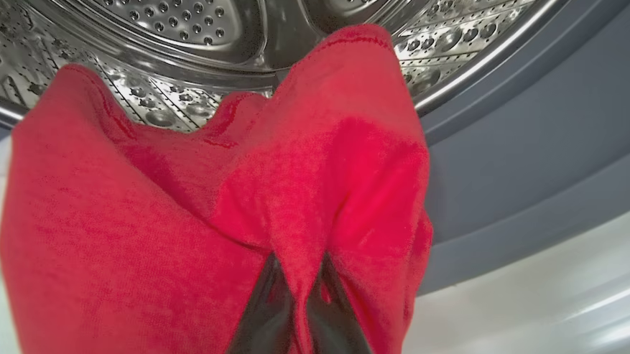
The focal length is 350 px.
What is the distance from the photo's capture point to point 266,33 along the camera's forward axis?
437 millimetres

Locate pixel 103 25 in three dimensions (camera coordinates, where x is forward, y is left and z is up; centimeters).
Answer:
(40.2, 23.7, 17.0)

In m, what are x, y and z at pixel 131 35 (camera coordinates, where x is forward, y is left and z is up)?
(0.414, 0.212, 0.163)

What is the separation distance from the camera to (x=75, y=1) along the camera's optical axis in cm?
37.9

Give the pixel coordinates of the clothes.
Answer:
(174, 233)

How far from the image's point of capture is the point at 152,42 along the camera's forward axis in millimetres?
423

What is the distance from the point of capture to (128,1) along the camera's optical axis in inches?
15.54

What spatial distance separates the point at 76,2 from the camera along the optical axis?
1.245 ft

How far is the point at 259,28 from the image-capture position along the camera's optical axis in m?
0.432

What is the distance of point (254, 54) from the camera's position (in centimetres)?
45.2

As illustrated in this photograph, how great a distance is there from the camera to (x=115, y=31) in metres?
0.408
